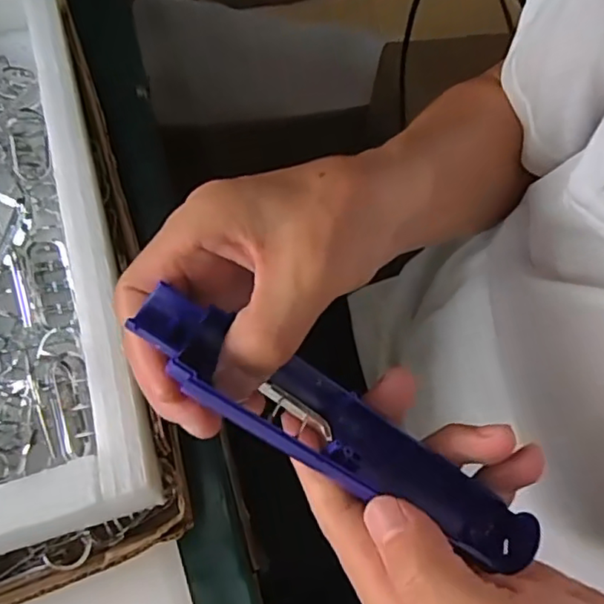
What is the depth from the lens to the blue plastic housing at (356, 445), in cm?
23.3
